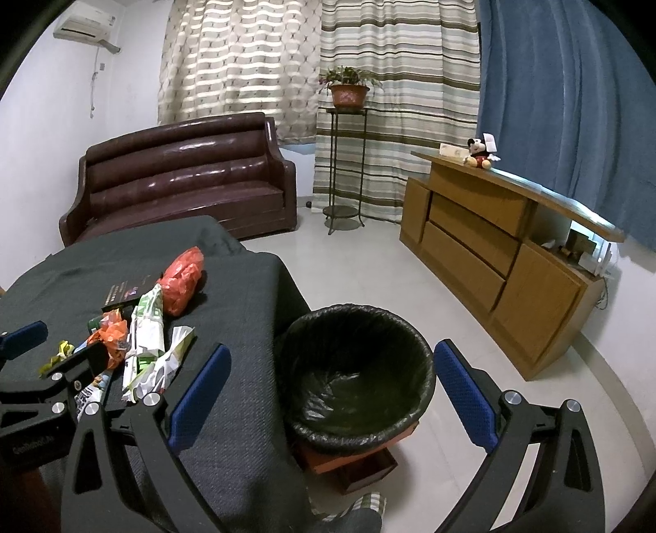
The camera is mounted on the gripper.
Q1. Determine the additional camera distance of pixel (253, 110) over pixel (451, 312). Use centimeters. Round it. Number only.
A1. 67

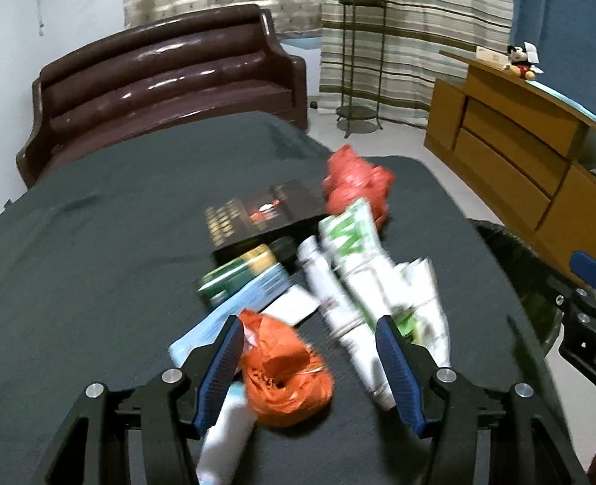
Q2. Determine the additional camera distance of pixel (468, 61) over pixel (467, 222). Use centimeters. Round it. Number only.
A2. 71

